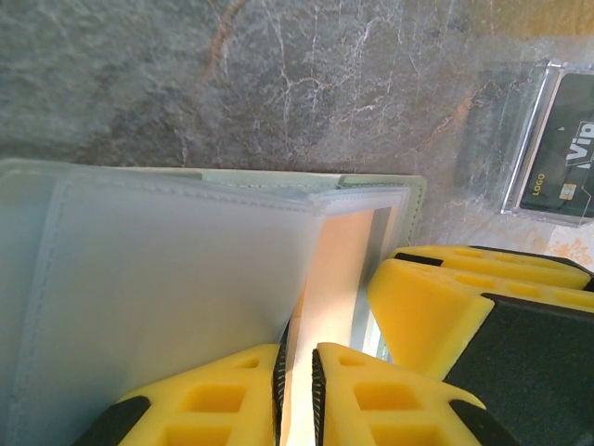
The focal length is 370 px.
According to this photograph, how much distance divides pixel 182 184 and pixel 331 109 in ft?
0.15

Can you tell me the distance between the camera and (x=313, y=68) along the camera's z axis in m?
0.08

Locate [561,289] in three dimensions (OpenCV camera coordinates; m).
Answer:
(0.075, 0.018, 0.100)

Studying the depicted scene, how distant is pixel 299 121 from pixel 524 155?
0.23 metres

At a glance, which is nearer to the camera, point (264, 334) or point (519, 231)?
point (264, 334)

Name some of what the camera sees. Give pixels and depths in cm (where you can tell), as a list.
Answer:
- clear plastic rack (522, 149)
- black card (566, 139): 24.3 cm
- thin tan-orange credit card (339, 269): 11.3 cm

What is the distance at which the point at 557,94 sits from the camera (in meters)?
0.24

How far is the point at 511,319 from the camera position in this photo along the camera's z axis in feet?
0.28

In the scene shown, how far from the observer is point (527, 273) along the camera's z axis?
118 millimetres

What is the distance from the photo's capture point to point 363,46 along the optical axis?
9.4 centimetres

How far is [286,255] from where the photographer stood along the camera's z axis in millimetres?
85

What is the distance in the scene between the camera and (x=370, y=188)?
0.378 ft

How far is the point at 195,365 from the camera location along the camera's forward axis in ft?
0.25

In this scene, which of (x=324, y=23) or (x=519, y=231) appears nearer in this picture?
(x=324, y=23)

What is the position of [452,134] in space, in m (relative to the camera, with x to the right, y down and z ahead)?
(0.069, -0.038, 0.156)

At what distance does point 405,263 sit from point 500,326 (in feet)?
0.11

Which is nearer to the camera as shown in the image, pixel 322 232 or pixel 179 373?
pixel 179 373

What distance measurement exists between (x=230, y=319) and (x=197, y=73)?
0.05 metres
